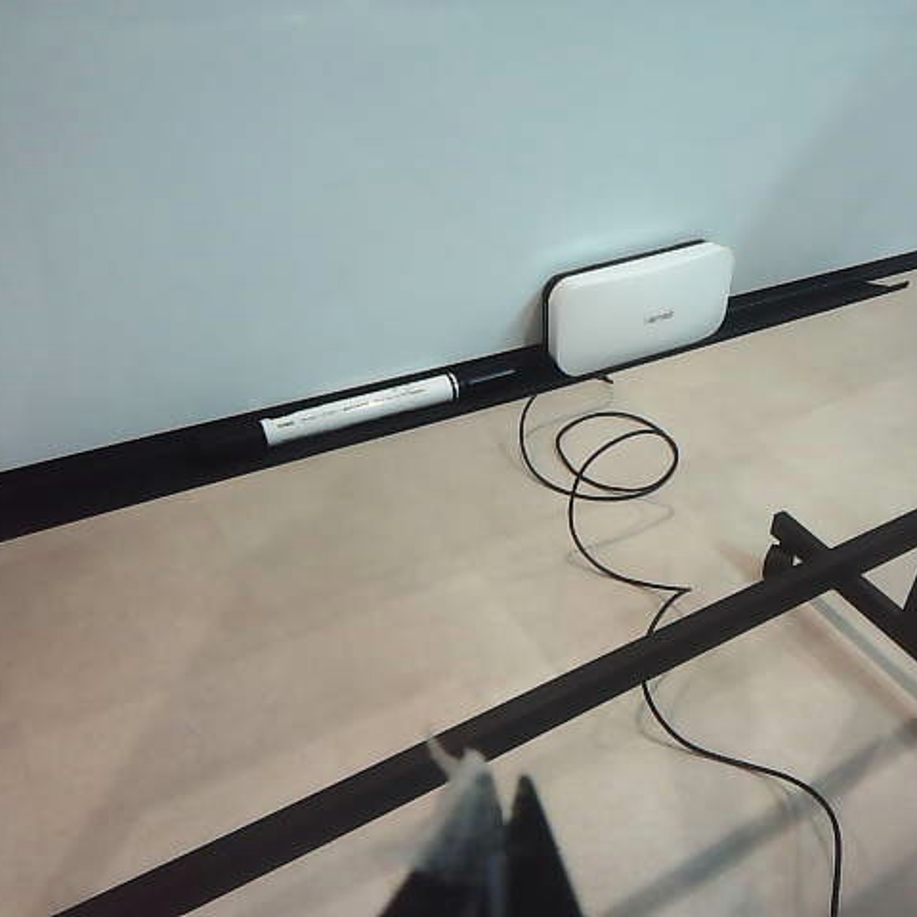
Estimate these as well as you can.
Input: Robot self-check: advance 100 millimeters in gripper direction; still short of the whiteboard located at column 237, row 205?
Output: yes
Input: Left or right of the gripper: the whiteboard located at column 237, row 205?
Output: Going by the photo, left.
